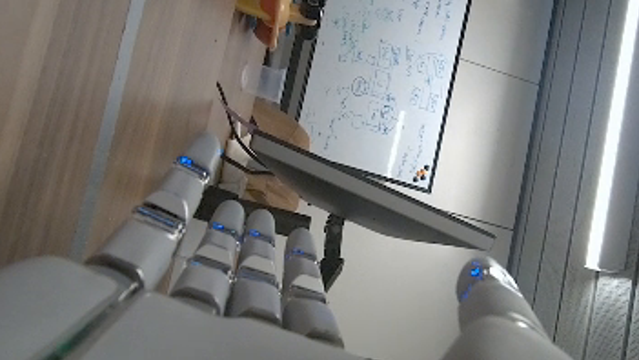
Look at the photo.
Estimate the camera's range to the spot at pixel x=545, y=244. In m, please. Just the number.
2.031

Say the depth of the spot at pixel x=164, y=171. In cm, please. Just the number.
38.6

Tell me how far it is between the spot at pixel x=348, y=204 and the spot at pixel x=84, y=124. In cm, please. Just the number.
39.4

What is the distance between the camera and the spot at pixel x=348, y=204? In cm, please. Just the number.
58.1

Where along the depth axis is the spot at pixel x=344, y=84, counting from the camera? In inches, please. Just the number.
82.9

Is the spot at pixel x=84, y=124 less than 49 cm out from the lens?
Yes

